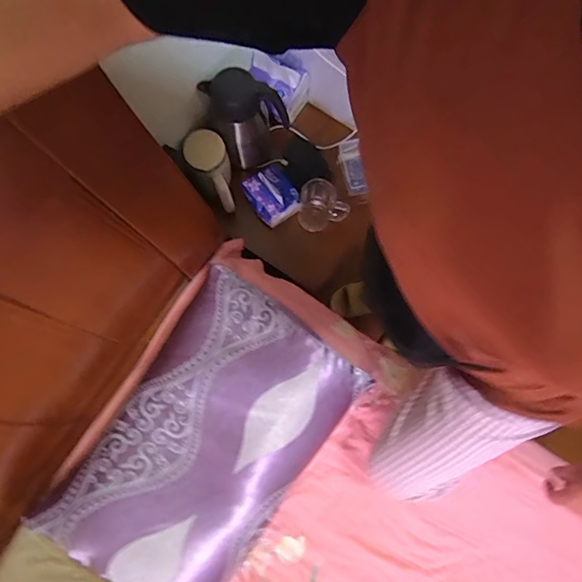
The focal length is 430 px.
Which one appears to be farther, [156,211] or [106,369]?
[106,369]

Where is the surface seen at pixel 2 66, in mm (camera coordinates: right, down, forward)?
(-208, -162, 310)

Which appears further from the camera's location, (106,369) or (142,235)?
(106,369)

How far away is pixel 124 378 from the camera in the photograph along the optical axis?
904 mm

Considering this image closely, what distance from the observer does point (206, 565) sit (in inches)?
31.40

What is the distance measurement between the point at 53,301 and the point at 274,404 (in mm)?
416

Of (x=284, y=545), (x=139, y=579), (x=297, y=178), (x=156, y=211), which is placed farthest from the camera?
(x=297, y=178)

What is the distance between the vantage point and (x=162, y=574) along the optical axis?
2.536 feet

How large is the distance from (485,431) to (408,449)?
0.136m

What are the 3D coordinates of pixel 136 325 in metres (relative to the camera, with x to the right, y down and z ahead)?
(-0.302, 0.067, 0.841)

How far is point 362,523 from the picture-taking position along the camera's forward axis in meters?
0.878

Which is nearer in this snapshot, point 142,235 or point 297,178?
point 142,235

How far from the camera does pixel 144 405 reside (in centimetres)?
82.6

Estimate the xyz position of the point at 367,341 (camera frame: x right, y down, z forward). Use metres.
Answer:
(0.170, 0.113, 0.961)

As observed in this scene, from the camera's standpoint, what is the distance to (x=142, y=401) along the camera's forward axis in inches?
32.65

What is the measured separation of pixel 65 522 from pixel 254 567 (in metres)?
0.371

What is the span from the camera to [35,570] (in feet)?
2.573

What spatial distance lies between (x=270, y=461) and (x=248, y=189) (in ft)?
1.921

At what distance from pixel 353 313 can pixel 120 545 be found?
0.959 m

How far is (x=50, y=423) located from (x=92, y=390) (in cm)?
9.3

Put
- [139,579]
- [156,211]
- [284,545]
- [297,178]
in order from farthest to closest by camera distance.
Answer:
1. [297,178]
2. [284,545]
3. [139,579]
4. [156,211]

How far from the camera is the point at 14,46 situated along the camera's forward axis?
30.4 centimetres

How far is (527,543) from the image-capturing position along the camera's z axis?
0.880 m
